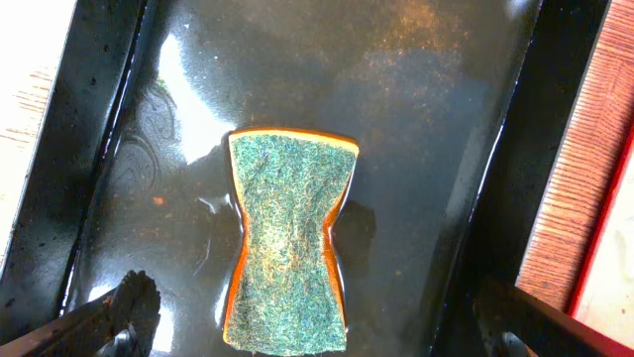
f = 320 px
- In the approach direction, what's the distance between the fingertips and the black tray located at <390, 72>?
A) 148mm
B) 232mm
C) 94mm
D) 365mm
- C
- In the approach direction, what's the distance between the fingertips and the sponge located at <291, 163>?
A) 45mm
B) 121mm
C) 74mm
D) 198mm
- A
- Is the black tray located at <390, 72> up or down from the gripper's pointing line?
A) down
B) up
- B
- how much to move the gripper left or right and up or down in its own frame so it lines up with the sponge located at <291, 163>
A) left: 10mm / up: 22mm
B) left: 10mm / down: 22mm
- A
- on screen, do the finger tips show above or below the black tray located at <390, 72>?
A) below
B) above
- A
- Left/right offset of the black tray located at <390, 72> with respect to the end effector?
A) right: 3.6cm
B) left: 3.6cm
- A
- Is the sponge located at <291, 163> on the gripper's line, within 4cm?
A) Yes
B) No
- A
